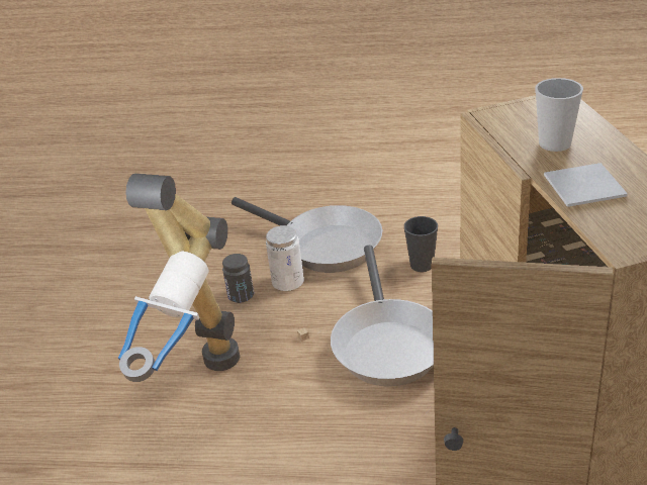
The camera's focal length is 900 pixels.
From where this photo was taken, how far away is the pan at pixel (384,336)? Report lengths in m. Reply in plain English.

The pan at pixel (384,336) is at a depth of 1.89 meters.

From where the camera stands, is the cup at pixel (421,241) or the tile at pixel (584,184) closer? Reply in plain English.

Between the cup at pixel (421,241) and the tile at pixel (584,184), the one more in the foreground is the tile.

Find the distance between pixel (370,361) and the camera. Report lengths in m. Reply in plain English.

The distance between the lens and pixel (370,361) is 1.83 meters.

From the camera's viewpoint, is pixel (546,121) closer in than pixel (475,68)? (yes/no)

Yes

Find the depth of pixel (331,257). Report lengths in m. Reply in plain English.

Pixel (331,257) is at a depth of 2.13 meters.

